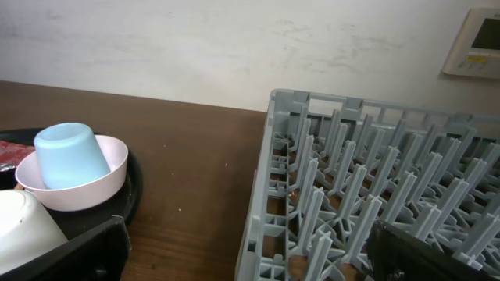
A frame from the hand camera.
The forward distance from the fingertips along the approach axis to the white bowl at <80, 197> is 0.16 m.
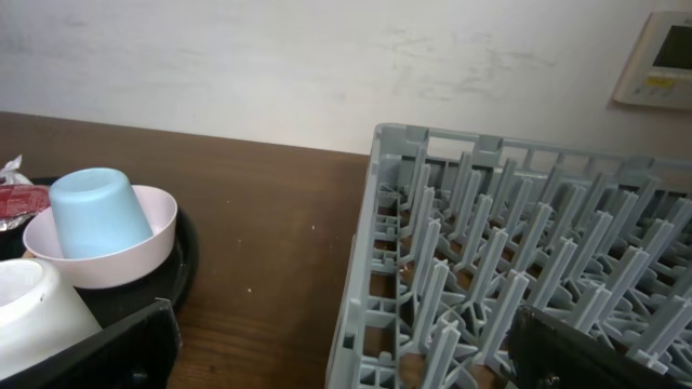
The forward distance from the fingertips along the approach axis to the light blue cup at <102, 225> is 0.17 m.
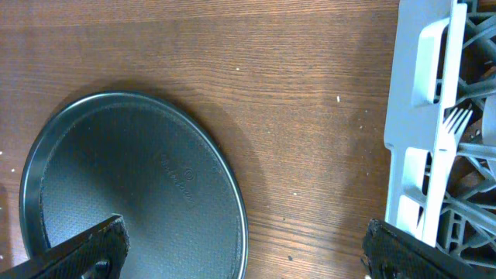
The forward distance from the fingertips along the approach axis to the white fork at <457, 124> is 0.14 m.
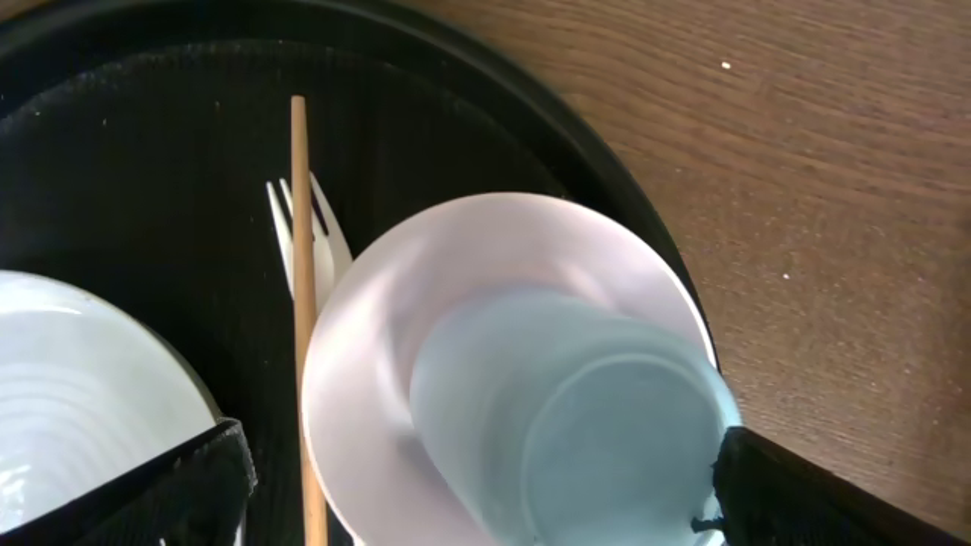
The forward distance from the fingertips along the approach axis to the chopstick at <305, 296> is 0.08 m.
